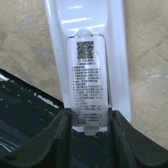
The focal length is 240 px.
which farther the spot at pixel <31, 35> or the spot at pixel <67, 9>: The spot at pixel <31, 35>.
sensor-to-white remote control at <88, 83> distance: 0.141m.
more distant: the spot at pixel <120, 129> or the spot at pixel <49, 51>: The spot at pixel <49, 51>.
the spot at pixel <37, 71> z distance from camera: 0.185m.
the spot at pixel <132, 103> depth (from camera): 0.184m.
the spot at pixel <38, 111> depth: 0.199m.
